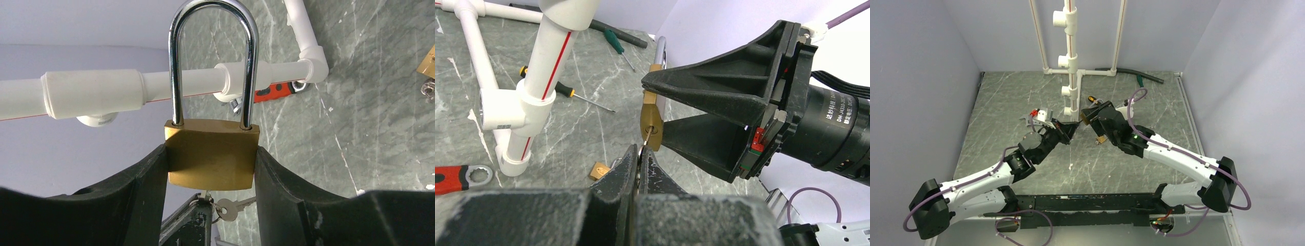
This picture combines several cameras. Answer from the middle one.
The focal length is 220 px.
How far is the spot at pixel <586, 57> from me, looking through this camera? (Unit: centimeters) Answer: 57 centimeters
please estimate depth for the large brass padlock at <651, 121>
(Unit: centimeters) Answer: 16 centimeters
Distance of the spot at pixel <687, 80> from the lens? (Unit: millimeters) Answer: 152 millimeters
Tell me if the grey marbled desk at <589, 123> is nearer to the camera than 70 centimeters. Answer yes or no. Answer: yes
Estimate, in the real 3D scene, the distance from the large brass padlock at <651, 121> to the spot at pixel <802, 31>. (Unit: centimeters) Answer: 13 centimeters
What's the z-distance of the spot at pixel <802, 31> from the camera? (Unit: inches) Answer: 7 inches
